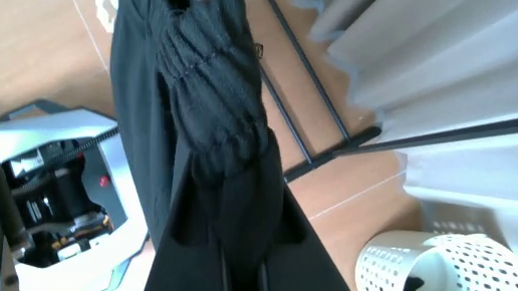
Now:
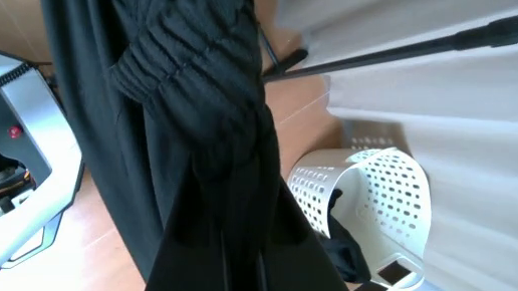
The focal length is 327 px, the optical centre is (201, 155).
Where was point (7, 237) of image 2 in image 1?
[81, 274]
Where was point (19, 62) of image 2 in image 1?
[116, 123]
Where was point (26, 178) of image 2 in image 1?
[105, 223]
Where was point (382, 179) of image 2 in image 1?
[475, 272]
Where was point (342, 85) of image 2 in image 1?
[421, 164]
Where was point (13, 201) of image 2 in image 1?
[90, 242]
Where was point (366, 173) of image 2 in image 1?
[453, 263]
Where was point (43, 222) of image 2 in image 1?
[113, 265]
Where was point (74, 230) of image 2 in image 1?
[137, 280]
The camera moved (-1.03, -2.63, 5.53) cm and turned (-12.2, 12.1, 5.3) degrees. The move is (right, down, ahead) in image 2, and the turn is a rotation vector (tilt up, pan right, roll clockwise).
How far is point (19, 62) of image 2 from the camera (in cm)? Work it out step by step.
Same point in image 1: (116, 123)
Lens distortion: small
Corrected for the turn = (116, 123) rotated by (12.2, -12.1, -5.3) degrees = (24, 57)
Parallax in x = 24 − 19 = 5 px, too small to triangulate
Depth by eye ≈ 77.8 cm
